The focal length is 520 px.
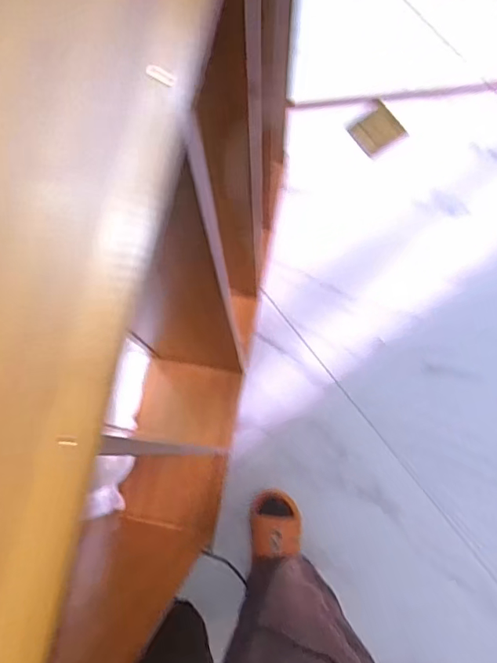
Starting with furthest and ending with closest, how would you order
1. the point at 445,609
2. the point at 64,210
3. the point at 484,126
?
the point at 484,126, the point at 445,609, the point at 64,210

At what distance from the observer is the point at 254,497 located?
1164 mm

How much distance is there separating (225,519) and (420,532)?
0.43 m

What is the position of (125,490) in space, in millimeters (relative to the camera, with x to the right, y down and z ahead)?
(-275, 356, 1159)

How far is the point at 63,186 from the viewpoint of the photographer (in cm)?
24.6

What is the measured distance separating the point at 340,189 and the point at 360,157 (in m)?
0.10

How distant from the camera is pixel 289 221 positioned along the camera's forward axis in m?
1.26

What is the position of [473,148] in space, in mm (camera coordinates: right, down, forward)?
(553, -451, 1271)

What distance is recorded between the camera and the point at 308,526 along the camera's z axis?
1163 mm

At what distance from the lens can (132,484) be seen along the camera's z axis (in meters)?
1.16

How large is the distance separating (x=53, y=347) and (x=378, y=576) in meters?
1.11

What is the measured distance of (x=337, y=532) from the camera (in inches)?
45.61

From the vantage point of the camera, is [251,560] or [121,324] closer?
[121,324]

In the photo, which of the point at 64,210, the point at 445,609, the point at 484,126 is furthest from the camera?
the point at 484,126

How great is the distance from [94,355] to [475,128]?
1.32 m

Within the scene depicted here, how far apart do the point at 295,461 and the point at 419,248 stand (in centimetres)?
62.0

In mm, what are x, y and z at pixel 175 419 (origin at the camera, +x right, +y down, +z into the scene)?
(-166, 202, 1182)

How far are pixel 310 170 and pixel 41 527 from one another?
1179 mm

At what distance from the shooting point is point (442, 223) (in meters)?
1.30

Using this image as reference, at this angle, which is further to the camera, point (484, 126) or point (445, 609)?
point (484, 126)

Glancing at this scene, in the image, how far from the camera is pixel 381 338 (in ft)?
4.12

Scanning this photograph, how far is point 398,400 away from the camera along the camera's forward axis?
122.2 centimetres

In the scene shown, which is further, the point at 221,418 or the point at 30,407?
the point at 221,418
